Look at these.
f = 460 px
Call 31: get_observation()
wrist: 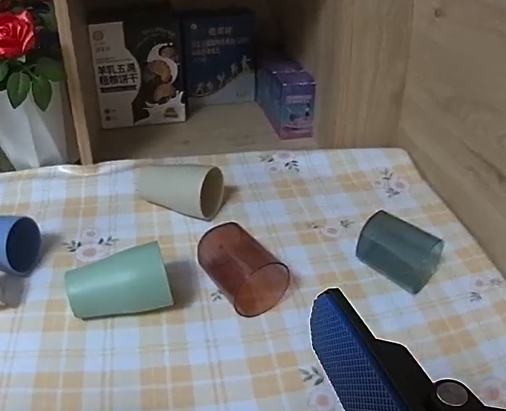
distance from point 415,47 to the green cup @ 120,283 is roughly 22.8 in
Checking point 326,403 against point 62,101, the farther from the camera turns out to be point 62,101.
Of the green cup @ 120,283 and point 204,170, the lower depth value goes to the green cup @ 120,283.
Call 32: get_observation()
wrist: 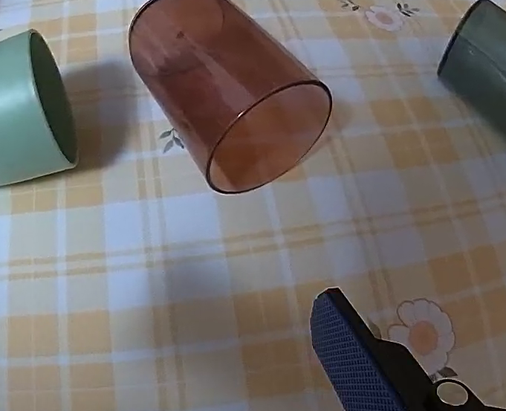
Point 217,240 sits 8.6 in from the camera.
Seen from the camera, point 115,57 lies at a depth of 10.4 in.
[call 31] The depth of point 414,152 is 29.6 in.
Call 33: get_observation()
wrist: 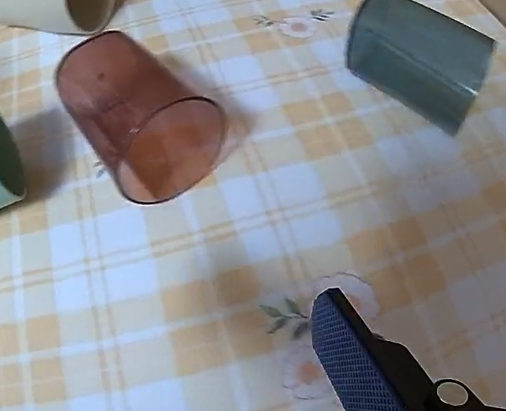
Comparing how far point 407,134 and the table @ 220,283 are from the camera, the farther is point 407,134.
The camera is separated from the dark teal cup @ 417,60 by 10.5 in.
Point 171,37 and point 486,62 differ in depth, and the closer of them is point 486,62.
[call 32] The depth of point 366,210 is 9.3 in.
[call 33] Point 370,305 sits 9.2 in from the camera.
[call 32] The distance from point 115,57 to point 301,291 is 7.0 in.
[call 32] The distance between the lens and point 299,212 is 9.1 in.
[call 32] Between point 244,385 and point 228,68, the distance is 5.3 in.
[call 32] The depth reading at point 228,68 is 7.3 in.
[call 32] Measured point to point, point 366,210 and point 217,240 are 3.1 in apart.
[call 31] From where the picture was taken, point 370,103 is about 29.6 in away.
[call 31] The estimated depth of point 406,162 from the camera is 29.6 in.
